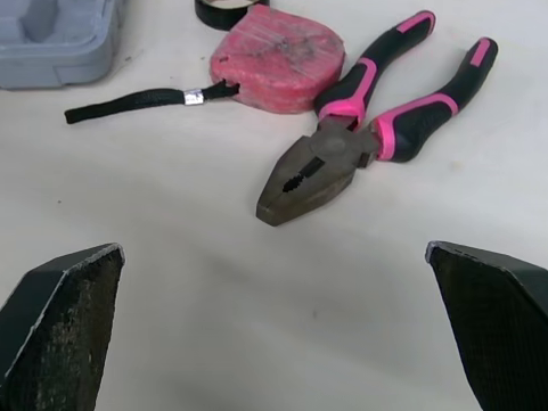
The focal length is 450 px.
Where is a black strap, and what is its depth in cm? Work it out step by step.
Position in the image: (155, 97)
Opposite edges: (65, 113), (238, 86)
Apparent span = √((238 - 65)² + (113 - 86)²) = 175 px
Actual span ≈ 8.4 cm
Depth = focal length · actual span / apparent span = 450 · 8.4 / 175 = 21.6 cm
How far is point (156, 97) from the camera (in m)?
0.219
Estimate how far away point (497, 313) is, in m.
0.076
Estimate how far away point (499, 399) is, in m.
0.075
